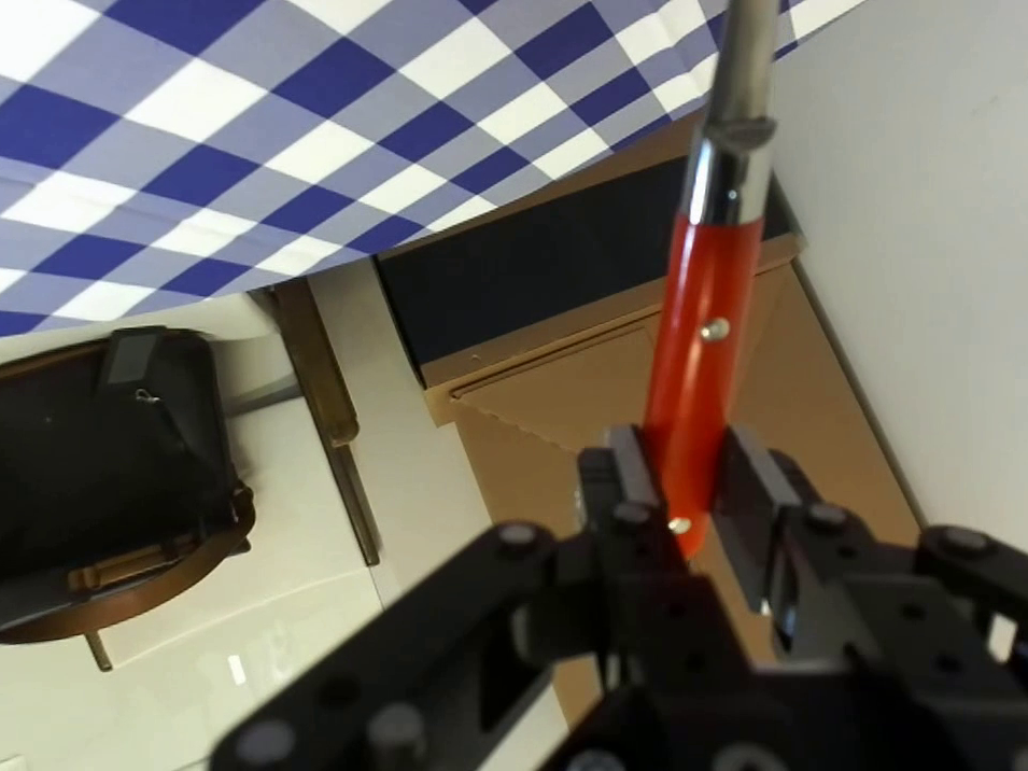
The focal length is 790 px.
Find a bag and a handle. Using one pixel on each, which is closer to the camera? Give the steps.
Bag: pixel (52, 456), depth ≈ 98.2 cm
Handle: pixel (717, 251), depth ≈ 13.1 cm
Depths: 13.1 < 98.2
Closer to the camera: handle
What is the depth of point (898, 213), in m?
0.866
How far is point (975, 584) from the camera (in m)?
0.113
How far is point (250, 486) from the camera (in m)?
1.310
